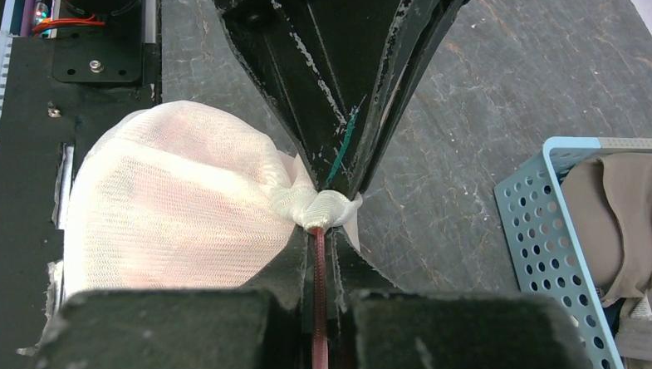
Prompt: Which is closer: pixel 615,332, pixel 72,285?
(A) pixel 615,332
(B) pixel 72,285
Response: B

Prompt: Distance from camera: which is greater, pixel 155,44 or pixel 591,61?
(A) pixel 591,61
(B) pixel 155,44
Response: A

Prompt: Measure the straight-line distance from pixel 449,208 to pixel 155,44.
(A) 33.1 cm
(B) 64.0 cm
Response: A

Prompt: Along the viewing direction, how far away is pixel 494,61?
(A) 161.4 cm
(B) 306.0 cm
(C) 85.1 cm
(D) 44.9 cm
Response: D

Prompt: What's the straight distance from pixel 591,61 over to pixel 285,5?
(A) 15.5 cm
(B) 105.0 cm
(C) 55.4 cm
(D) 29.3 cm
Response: C

